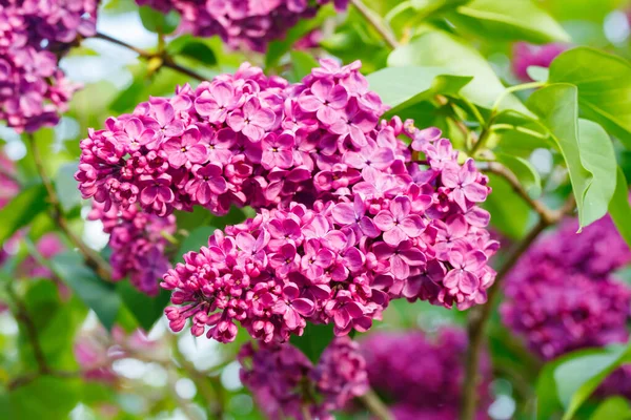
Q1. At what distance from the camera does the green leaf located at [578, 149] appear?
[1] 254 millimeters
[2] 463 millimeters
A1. [2]

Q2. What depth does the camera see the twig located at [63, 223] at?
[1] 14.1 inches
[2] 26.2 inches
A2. [2]

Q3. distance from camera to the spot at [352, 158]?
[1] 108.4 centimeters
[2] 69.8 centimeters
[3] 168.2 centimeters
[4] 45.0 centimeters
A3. [4]

